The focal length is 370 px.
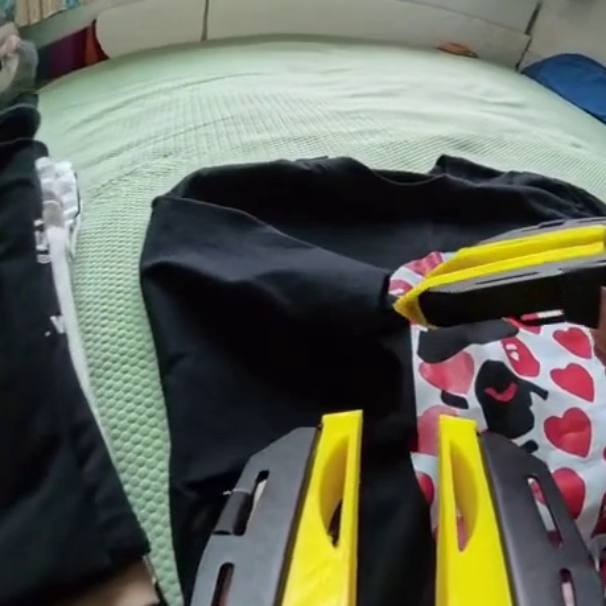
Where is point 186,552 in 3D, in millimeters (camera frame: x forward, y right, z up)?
(176, -74, -130)

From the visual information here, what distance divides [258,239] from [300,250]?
49 millimetres

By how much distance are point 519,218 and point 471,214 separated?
0.213ft

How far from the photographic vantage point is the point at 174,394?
233 millimetres

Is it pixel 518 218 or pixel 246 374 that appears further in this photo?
pixel 518 218

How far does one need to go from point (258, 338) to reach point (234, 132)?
37.7 centimetres

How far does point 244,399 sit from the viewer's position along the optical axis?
23.4 cm

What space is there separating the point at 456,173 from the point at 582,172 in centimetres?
33.2

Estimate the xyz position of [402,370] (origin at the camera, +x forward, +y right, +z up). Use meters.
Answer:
(0.250, 0.068, -0.045)

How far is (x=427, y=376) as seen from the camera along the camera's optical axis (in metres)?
0.25

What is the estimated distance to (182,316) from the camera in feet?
0.89

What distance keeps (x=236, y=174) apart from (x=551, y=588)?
38.2 centimetres

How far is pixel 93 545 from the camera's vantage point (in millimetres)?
140

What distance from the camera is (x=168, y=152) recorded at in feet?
1.59

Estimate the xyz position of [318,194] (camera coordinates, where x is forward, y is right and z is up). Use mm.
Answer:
(364, 11, 103)

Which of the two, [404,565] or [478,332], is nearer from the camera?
[404,565]

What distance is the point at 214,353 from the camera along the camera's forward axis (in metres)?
0.25

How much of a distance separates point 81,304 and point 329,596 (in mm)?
317

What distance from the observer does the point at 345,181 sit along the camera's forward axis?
0.36m

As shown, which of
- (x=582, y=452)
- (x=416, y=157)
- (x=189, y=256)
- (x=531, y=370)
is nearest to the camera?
(x=582, y=452)

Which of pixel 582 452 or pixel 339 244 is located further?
pixel 339 244

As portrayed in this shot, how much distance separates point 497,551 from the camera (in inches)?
2.29

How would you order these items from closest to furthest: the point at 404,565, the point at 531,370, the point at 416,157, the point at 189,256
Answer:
the point at 404,565 < the point at 531,370 < the point at 189,256 < the point at 416,157
